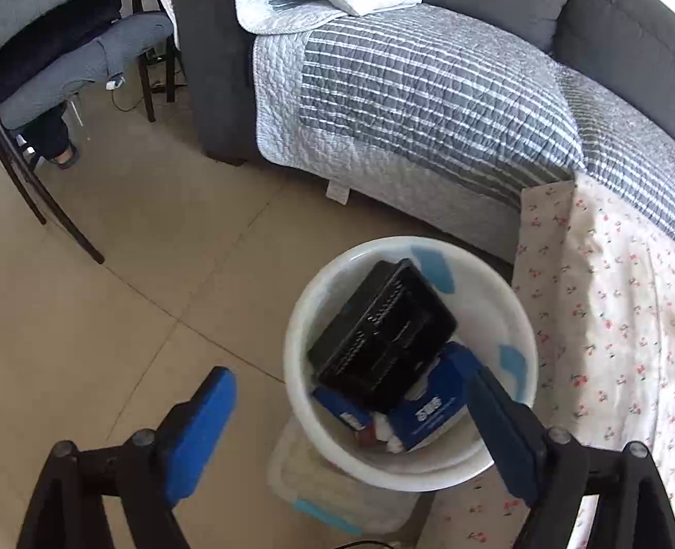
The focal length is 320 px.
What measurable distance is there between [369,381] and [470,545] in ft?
0.615

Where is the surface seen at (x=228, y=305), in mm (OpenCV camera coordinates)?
(-198, 55, 554)

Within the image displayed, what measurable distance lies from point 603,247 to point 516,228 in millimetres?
202

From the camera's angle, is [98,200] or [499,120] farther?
[98,200]

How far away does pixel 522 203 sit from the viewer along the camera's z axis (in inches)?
15.38

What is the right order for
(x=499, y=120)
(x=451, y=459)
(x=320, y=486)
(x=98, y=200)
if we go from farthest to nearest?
(x=98, y=200) > (x=499, y=120) > (x=320, y=486) > (x=451, y=459)

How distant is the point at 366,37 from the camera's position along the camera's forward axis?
1.232 ft

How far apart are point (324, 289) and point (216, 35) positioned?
1.777 feet

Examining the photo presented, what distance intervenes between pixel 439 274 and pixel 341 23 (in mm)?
421

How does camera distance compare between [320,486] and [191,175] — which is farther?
[191,175]

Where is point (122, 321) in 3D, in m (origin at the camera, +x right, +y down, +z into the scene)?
(-0.423, 0.087, 0.520)

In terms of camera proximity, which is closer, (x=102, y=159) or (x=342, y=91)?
(x=342, y=91)

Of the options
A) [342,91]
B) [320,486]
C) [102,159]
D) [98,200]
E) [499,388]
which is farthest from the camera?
[102,159]

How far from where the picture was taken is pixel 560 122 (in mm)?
325

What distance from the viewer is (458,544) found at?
19.4 centimetres

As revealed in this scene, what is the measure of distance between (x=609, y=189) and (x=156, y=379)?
773mm

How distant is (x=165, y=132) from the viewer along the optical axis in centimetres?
84.4

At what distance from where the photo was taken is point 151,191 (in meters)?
0.701

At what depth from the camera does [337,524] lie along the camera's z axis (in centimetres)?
27.6

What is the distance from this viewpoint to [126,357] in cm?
48.4

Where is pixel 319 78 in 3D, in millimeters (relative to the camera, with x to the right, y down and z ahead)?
(-31, -305, 430)

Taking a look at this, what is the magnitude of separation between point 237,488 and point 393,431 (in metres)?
0.306

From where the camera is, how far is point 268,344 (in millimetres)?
522
